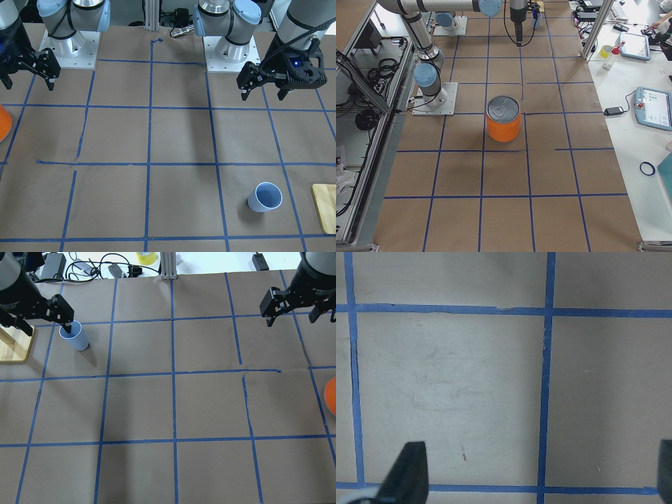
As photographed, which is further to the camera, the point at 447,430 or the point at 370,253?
the point at 447,430

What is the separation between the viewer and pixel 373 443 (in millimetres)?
510

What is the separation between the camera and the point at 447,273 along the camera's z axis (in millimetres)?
454

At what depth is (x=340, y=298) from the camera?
0.464 meters

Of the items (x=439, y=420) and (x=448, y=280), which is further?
(x=439, y=420)

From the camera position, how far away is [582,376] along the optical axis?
0.482 m

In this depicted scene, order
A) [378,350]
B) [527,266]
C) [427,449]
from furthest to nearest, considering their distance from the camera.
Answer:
1. [427,449]
2. [378,350]
3. [527,266]

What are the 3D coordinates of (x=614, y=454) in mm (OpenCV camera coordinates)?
(144, 99, 507)

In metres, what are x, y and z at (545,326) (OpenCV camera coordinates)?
(0.050, -0.062, 0.467)

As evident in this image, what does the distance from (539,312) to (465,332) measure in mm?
93

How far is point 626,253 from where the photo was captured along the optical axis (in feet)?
1.455

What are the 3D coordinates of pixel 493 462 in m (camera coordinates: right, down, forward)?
(-0.014, 0.110, 0.514)

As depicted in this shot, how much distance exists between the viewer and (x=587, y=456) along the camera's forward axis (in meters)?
0.509

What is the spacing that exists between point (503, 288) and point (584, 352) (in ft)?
0.418

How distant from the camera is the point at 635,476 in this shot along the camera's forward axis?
1.688ft

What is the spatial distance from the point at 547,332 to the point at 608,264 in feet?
0.351

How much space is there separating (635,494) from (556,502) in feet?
0.349

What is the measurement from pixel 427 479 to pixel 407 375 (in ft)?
1.154

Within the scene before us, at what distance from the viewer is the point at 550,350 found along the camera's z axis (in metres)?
0.474

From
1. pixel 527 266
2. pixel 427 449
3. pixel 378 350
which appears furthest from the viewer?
pixel 427 449

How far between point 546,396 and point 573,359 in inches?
2.26

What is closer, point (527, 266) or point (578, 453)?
point (527, 266)

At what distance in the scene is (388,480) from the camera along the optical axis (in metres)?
0.118
